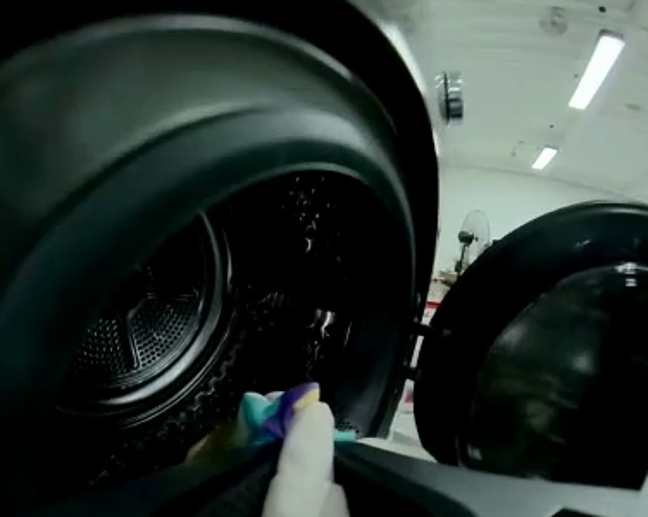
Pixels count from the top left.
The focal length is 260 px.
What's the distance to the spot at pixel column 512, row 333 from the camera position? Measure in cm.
25.3 centimetres
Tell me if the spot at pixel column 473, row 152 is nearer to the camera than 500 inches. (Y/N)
Y
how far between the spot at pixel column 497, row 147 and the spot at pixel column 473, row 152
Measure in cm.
74.2 centimetres
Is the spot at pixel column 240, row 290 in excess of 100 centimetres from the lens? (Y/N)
N
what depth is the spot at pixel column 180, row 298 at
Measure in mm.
506 millimetres
